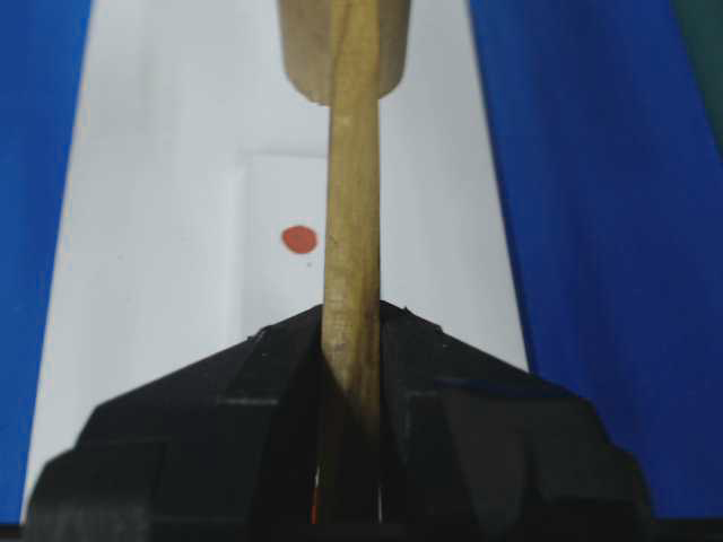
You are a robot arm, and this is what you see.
Which of pixel (442, 17) and pixel (45, 183) is at the greater distance from the camera?
pixel (442, 17)

Which of pixel (355, 413) and pixel (646, 315) is at the greater distance from the camera?
pixel (646, 315)

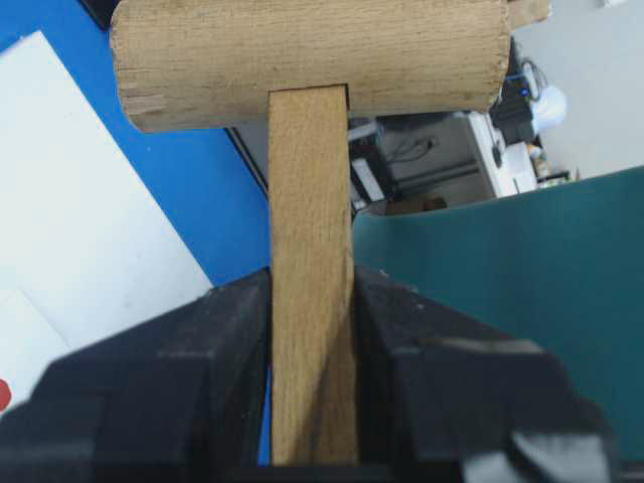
Which of pixel (626, 315) and pixel (591, 66) is at the greater distance from the camera?
pixel (591, 66)

Which of pixel (601, 147) and pixel (21, 244) is at the greater distance from the camera?
pixel (601, 147)

